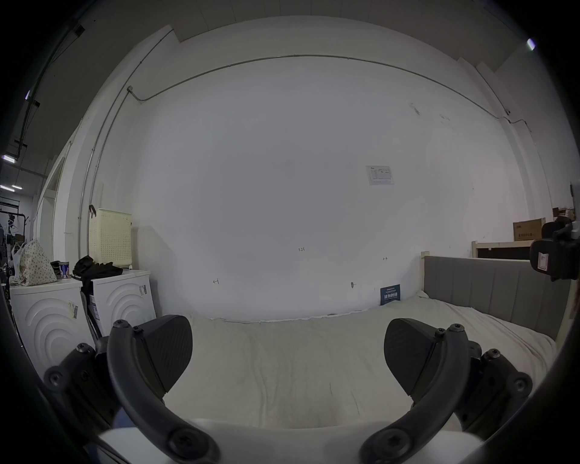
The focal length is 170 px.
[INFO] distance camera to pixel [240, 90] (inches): 49.9
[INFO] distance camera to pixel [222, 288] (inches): 45.3
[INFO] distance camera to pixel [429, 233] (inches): 44.3
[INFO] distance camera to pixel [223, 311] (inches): 44.7
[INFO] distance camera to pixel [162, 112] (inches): 51.3
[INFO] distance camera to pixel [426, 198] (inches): 45.1
